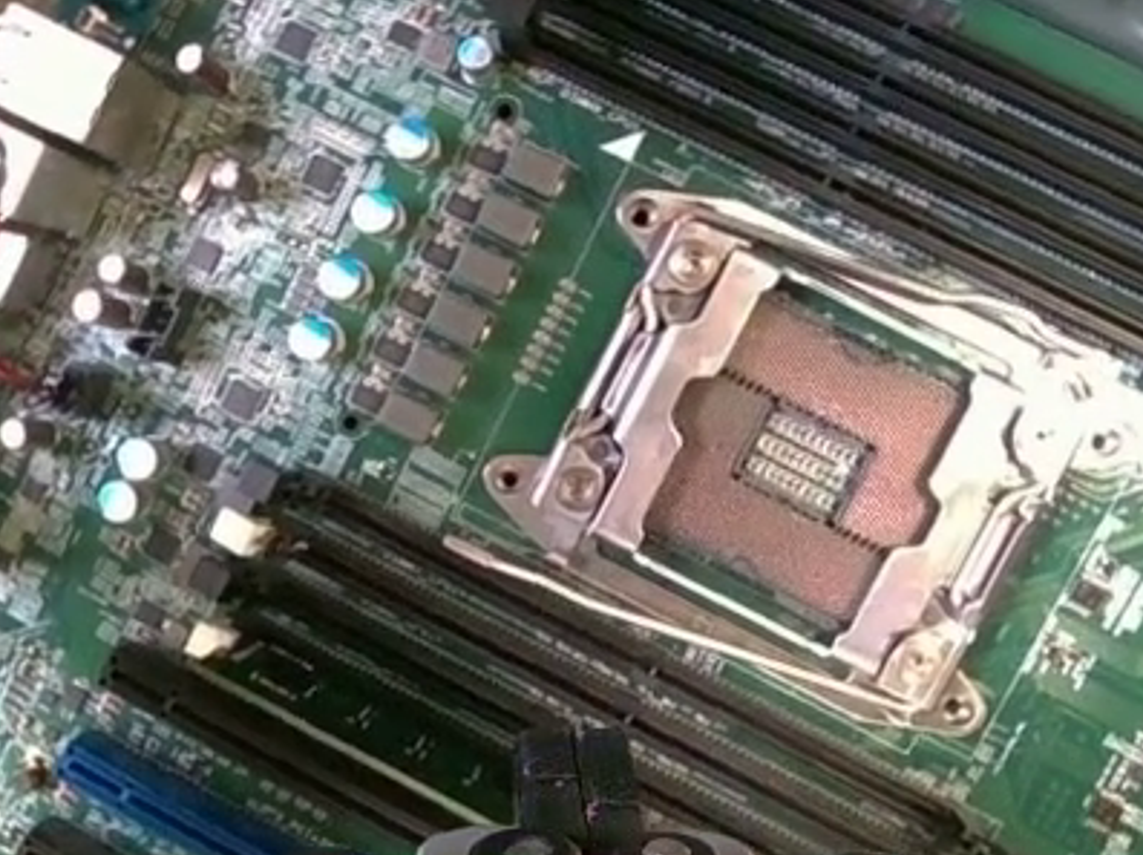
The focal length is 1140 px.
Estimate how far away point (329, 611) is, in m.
0.217
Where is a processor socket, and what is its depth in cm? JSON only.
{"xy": [807, 462], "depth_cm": 20.9}
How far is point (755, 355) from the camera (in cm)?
20.8
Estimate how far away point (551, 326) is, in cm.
21.4
